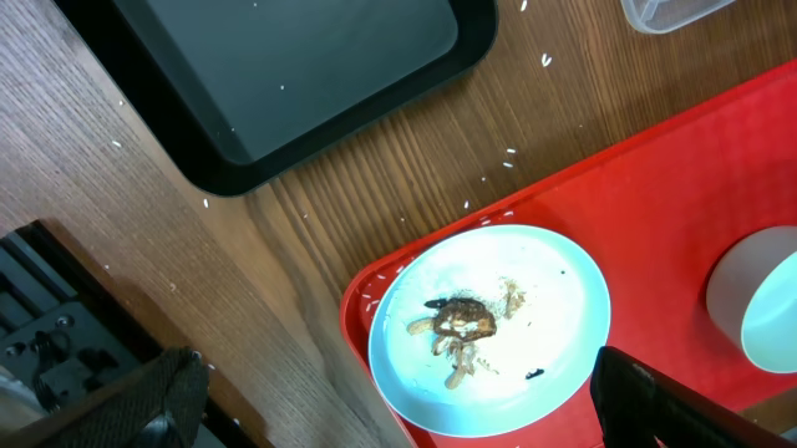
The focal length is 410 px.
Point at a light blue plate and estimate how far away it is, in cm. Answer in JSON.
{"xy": [496, 403], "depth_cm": 33.7}
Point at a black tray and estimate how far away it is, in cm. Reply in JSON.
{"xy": [228, 161], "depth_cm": 25.2}
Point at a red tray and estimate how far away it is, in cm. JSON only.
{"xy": [688, 187], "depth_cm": 30.1}
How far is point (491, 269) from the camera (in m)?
0.293
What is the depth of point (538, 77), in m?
0.262
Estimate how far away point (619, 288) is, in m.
0.324
